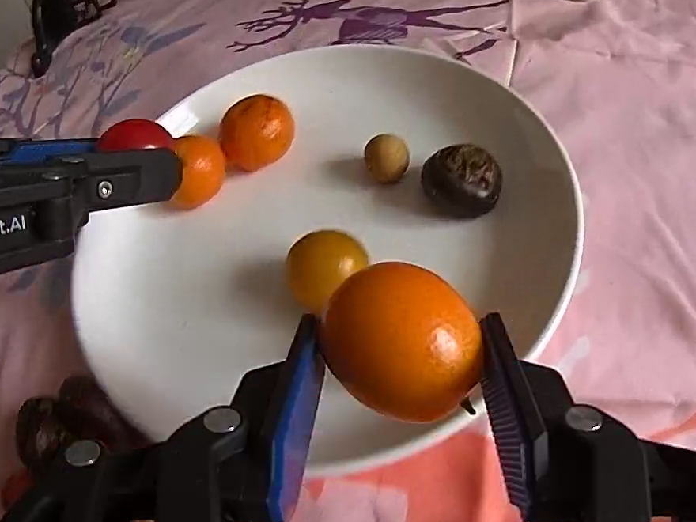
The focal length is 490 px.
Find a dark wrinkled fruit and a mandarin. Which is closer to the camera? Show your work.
Dark wrinkled fruit: at (461, 179), depth ≈ 22.9 cm
Mandarin: at (400, 336), depth ≈ 10.2 cm
Compare the depths: 10.2 < 22.9
Answer: mandarin
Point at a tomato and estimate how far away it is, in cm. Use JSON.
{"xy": [136, 132], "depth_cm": 16.1}
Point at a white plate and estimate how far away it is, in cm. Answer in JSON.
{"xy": [180, 300], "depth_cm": 22.2}
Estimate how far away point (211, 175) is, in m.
0.25
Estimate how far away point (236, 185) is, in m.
0.27
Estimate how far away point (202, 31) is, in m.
0.41
